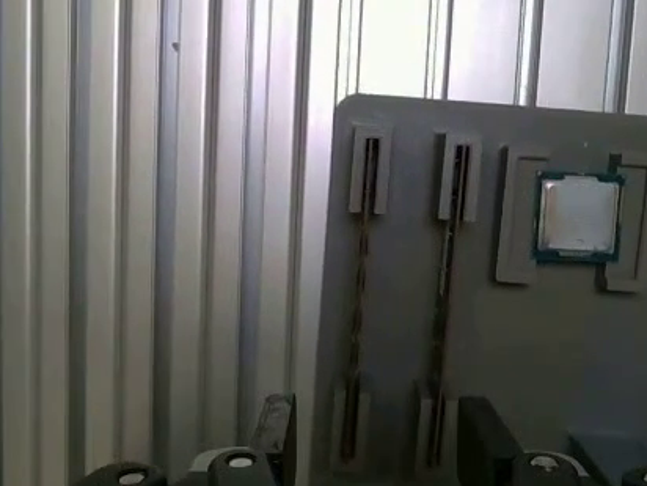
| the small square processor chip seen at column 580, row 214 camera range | 25.5 cm. |
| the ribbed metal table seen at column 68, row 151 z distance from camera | 27.8 cm. |
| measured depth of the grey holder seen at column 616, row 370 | 27.4 cm. |
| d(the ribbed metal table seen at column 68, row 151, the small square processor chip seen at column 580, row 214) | 22.4 cm. |
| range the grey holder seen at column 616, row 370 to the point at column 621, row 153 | 9.6 cm. |
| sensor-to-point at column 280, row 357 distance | 28.7 cm. |
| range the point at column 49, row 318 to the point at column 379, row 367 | 15.3 cm. |
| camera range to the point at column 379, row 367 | 27.8 cm. |
